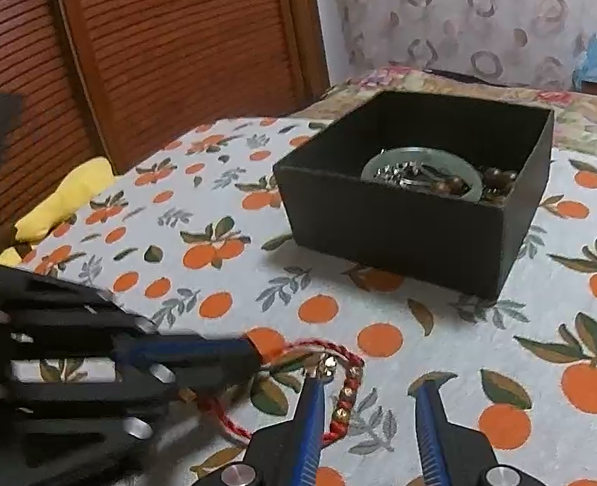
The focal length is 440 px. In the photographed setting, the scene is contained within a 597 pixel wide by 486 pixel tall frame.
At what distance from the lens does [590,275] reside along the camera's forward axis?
0.628 ft

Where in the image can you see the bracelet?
(345, 401)

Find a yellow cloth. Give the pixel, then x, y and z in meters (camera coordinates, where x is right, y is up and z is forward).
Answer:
(69, 196), at (-0.376, 0.083, 0.640)

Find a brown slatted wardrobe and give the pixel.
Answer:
(20, 22)

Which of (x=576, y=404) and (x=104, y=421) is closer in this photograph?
(x=104, y=421)

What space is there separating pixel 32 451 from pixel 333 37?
2452 millimetres

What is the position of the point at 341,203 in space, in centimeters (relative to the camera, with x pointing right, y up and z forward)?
(2.2, 2.0, 22.2)

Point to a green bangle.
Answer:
(420,158)

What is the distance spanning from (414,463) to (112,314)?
13.4cm

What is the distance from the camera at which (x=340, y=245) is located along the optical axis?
243 mm

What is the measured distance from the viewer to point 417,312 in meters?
0.205

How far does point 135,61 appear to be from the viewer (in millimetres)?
904

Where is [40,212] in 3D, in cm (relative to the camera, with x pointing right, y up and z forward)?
(-41.4, 5.7, 60.7)

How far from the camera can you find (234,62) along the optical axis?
115.2 centimetres

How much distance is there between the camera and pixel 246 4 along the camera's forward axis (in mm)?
1128

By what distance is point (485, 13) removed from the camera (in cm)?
170.3

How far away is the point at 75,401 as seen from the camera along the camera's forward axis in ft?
0.384

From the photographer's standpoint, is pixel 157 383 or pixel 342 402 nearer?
pixel 157 383

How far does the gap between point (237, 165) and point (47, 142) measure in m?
0.666

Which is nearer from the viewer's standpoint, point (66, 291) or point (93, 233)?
point (66, 291)

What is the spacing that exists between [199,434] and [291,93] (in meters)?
1.326
